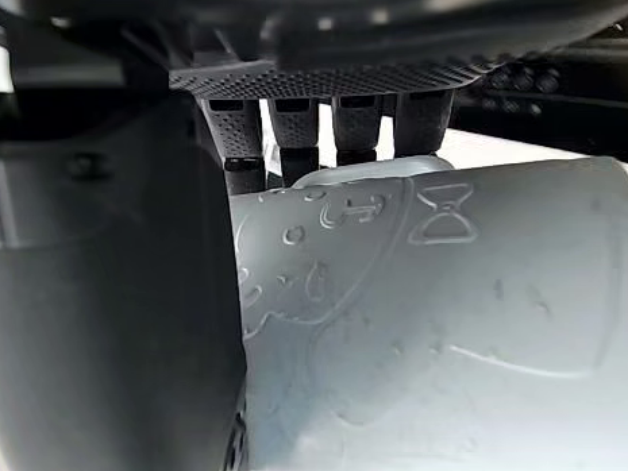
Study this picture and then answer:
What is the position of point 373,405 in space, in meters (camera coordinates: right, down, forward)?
(0.010, 0.028, 0.069)

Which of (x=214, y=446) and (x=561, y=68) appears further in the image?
(x=561, y=68)

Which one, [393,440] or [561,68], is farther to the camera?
[561,68]

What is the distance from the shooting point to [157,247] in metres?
0.051

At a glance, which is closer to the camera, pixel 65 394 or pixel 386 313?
pixel 65 394

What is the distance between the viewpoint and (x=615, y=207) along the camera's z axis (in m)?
0.067

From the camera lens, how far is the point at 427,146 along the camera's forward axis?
0.123 metres

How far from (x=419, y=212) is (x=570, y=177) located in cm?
2.7

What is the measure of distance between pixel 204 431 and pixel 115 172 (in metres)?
0.042

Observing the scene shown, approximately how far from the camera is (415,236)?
78mm

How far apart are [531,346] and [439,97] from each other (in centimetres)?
6.8

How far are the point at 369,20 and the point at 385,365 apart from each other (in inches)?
2.08

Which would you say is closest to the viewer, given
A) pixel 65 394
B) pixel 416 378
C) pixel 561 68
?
pixel 65 394

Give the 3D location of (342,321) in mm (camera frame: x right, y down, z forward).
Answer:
(5, 16, 75)

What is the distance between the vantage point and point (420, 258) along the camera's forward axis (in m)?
0.075

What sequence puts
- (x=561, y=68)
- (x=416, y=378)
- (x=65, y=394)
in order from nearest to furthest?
(x=65, y=394) → (x=416, y=378) → (x=561, y=68)

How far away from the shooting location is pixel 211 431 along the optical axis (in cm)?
6.5

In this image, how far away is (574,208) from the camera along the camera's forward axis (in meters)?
0.069

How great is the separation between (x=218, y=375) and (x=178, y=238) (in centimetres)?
2.5

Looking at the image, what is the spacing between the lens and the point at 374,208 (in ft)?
0.277

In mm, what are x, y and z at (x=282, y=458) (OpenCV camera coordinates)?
(-6, 40, 76)

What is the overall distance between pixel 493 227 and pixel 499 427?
0.032 metres

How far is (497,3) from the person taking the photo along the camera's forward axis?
0.153 feet
